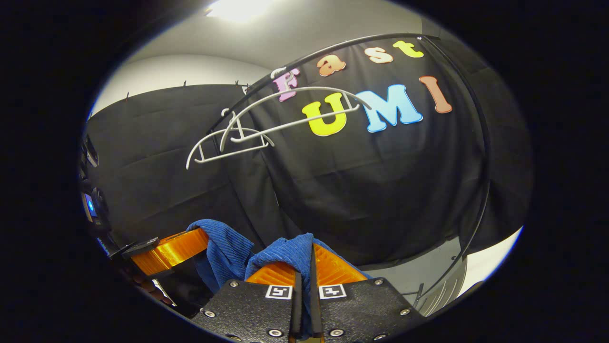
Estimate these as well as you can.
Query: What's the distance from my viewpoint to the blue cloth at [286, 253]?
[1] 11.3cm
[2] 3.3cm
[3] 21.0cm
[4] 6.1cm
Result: 1
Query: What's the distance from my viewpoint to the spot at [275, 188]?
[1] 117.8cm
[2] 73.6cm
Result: 1
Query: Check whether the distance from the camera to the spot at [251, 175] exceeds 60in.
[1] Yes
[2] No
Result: 2
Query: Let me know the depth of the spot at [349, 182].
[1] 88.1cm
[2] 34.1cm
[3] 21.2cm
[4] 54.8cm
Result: 1
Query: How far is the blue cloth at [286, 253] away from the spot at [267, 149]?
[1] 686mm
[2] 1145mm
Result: 2
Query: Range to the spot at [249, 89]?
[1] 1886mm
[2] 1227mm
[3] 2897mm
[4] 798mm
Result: 2
